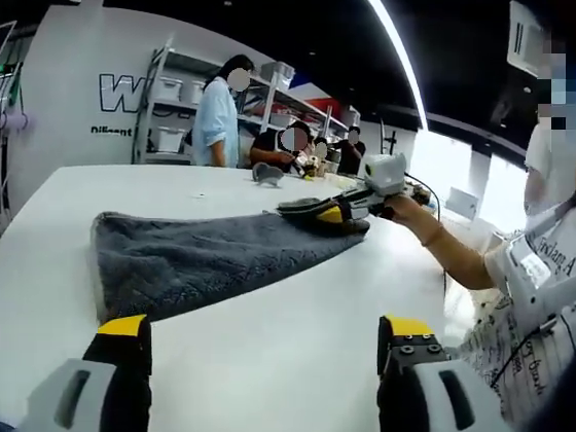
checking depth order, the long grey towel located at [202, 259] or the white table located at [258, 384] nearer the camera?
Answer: the white table
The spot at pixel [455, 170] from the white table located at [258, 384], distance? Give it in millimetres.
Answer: ~6165 millimetres
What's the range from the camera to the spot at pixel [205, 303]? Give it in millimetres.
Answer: ~188 millimetres
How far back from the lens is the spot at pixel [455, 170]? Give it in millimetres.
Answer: ~4273 millimetres
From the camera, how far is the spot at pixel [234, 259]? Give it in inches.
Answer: ~9.3 inches
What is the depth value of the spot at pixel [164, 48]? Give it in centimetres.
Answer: ~144.3 centimetres
